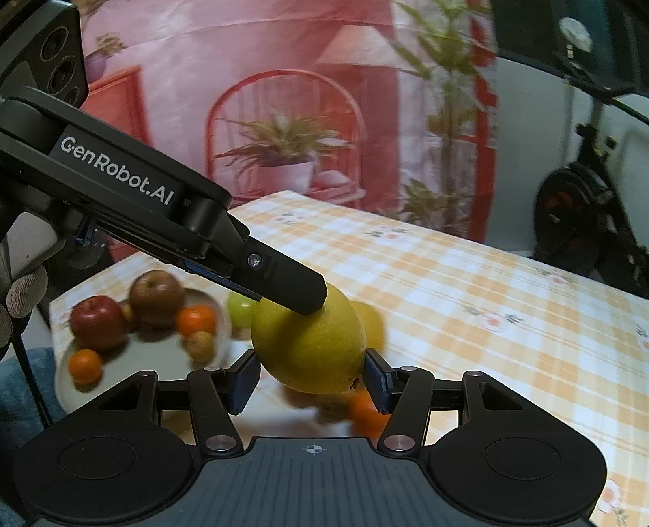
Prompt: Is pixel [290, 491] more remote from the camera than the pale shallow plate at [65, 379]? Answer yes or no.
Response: no

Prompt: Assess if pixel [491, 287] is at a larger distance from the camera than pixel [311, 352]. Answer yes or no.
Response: yes

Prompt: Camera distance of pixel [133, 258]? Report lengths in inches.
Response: 18.7 inches

